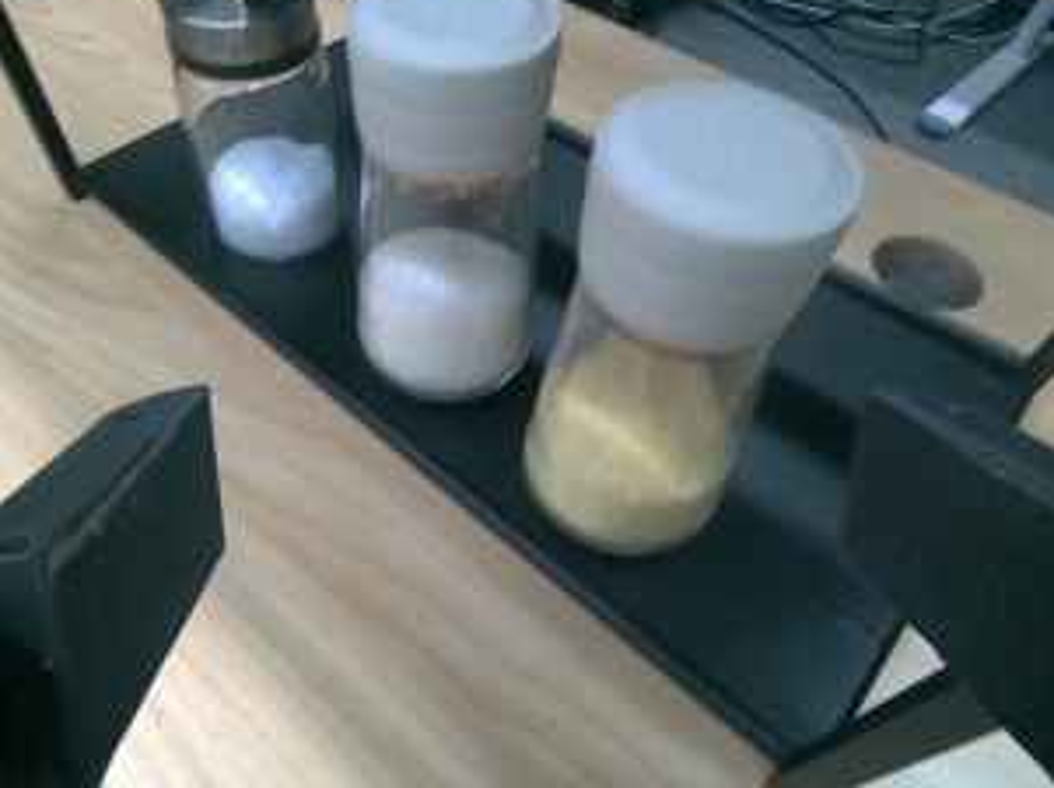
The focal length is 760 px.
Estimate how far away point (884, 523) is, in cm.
8.9
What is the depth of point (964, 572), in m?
0.08
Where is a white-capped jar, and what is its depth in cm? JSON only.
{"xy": [723, 173], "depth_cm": 15.1}
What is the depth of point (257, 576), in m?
0.24
